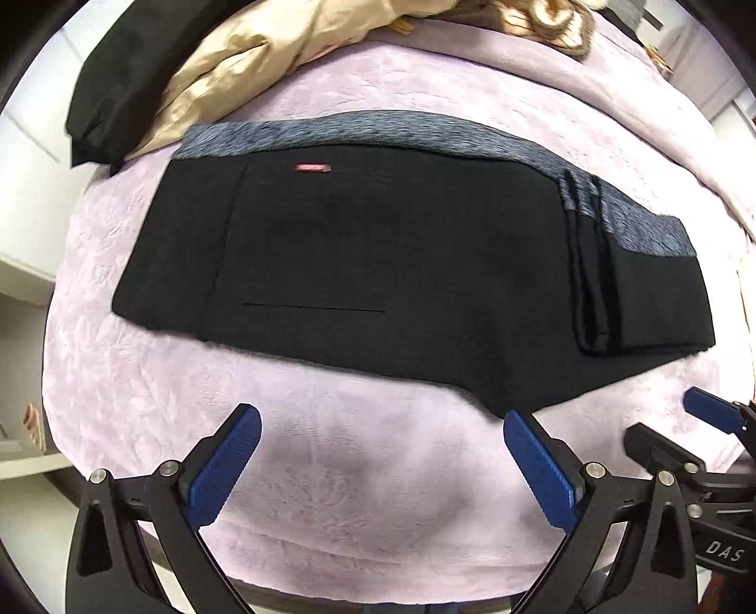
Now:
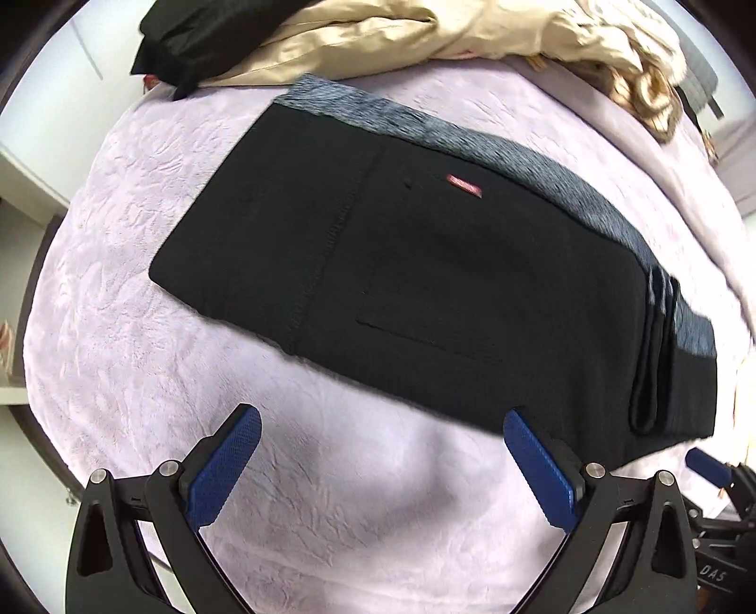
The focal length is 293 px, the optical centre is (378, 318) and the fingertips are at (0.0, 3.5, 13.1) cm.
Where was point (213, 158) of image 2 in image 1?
[141, 216]
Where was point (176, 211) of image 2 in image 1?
[125, 262]
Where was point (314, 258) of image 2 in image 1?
[208, 265]
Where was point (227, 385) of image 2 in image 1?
[172, 376]
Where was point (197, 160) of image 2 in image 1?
[132, 220]
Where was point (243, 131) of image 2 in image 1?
[155, 189]
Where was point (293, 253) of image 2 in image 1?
[194, 267]
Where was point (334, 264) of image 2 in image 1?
[221, 266]
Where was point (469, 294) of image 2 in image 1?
[334, 257]
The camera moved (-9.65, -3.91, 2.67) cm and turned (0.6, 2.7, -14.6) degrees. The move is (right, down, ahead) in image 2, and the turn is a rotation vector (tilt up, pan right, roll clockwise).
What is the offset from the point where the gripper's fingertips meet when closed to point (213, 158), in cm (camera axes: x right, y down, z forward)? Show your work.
Same point in image 1: (141, 216)
Lens distortion: too large to triangulate
Depth by eye ≈ 19.9 cm
Right of the camera ≈ -14.6 cm
Down from the camera ≈ -14.0 cm
Offset = (right, down, depth) − fingertips = (-14.6, -14.0, 19.9) − (0.0, 3.5, 13.1) = (-14.6, -17.5, 6.8) cm
If I closed now, would that point be between the fingertips? no
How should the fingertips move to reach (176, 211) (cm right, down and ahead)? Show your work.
Same point in image 1: (125, 262)
Lens distortion: too large to triangulate
Depth by eye ≈ 18.7 cm
Right of the camera ≈ -16.7 cm
Down from the camera ≈ -8.8 cm
Offset = (right, down, depth) − fingertips = (-16.7, -8.8, 18.7) − (0.0, 3.5, 13.1) = (-16.7, -12.3, 5.6) cm
If I closed now, would that point be between the fingertips? no
